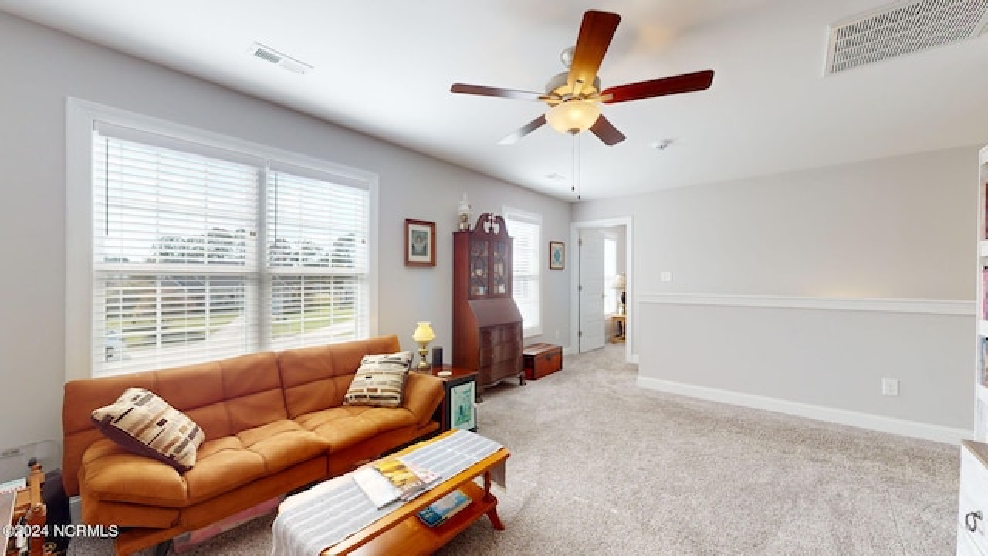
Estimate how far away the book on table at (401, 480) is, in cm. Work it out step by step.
Edges: (363, 492), (438, 474)
Real span: about 34.6 cm
Span in pixels = sqrt((438 - 363)^2 + (492 - 474)^2) = 77 px
Focal length: about 380 px
Depth = focal length * real span / span in pixels = 380 * 34.6 / 77 = 170.8 cm
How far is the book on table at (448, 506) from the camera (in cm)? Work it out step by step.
Edges: (422, 523), (468, 495)
Real span: about 26.5 cm
Span in pixels = sqrt((468 - 422)^2 + (523 - 495)^2) = 54 px
Depth = focal length * real span / span in pixels = 380 * 26.5 / 54 = 186.5 cm
